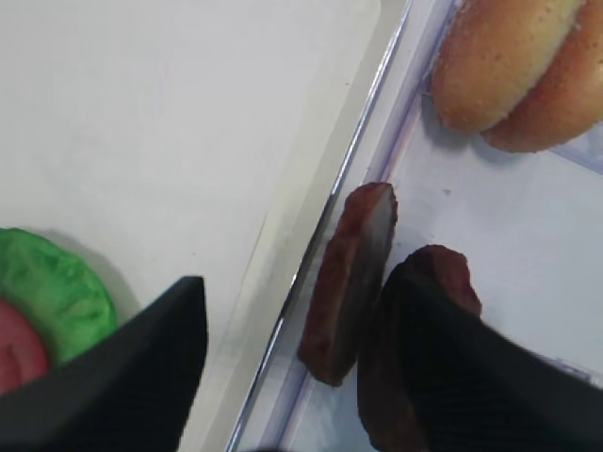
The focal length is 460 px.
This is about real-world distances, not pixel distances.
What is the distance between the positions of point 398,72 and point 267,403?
7.81 inches

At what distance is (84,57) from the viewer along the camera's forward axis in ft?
0.796

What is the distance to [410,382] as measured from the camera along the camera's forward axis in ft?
0.367

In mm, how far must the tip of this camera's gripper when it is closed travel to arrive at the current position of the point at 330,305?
47

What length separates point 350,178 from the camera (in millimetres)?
258

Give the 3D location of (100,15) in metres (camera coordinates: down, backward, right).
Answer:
(-0.103, -0.244, -0.107)

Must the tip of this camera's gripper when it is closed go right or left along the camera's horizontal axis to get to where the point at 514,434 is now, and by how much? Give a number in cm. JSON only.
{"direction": "right", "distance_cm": 2.9}

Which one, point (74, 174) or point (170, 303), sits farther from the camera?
point (74, 174)

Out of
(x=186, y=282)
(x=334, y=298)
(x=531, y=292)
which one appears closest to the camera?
(x=186, y=282)

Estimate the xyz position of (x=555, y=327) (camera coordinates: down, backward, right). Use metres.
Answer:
(0.067, -0.269, 0.146)

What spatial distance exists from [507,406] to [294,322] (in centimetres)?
19.2

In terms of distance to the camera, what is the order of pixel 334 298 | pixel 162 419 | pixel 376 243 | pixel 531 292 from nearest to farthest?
pixel 162 419
pixel 334 298
pixel 376 243
pixel 531 292

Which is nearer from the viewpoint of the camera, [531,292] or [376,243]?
[376,243]

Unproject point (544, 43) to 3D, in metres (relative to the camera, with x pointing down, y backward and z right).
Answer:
(-0.061, -0.169, 0.087)

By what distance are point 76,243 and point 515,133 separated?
221 millimetres

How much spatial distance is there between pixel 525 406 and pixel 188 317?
70 millimetres

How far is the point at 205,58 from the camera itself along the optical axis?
25.0cm

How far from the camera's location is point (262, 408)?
0.248 metres

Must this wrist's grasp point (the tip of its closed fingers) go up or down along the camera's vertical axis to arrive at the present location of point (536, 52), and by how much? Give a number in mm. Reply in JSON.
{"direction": "up", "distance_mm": 83}

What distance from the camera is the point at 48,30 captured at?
24.1 cm

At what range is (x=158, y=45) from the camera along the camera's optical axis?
0.247 m

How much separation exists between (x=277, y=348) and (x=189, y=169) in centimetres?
10.8

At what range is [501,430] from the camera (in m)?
0.067

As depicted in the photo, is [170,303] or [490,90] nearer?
[170,303]

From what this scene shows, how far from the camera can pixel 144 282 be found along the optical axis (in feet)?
0.790

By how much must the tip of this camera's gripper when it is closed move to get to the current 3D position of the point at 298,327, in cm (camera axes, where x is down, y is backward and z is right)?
(3.8, -12.9, -0.3)

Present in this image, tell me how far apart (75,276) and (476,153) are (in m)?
0.222
